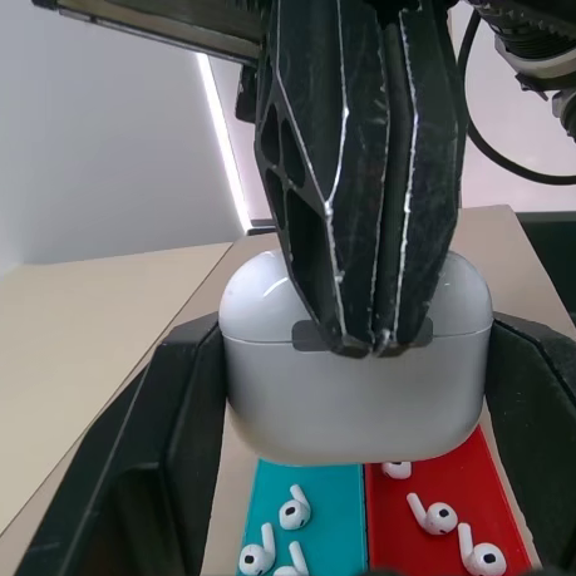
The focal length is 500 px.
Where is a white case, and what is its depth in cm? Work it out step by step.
Pixel: (354, 377)
Edge pixels: (227, 356), (486, 360)
Size in the image = √((486 - 227)² + (360 - 356)²) = 259 px
True size ≈ 4.8 cm
Distance from the camera = focal length × true size / size in the image = 500 × 4.8 / 259 = 9.3 cm
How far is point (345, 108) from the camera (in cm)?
6.6
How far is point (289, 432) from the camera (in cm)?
9.2
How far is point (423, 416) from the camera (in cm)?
9.1
